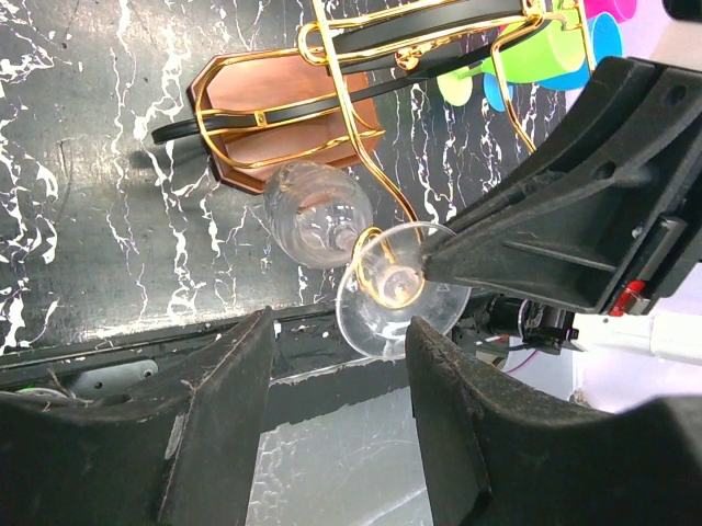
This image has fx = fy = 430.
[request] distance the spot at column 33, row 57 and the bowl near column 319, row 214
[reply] I get 278 mm.
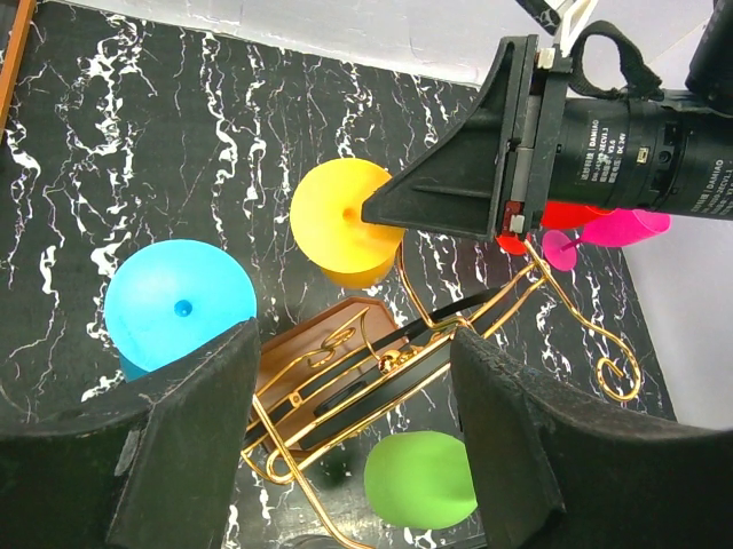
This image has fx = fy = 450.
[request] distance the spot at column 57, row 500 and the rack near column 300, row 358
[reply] I get 448 mm.
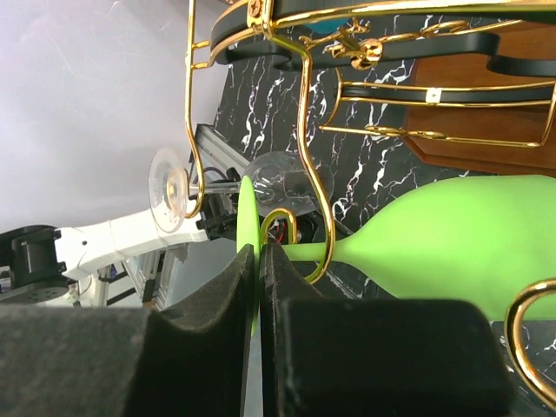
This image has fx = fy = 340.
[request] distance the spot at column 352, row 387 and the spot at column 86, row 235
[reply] I get 502 mm.
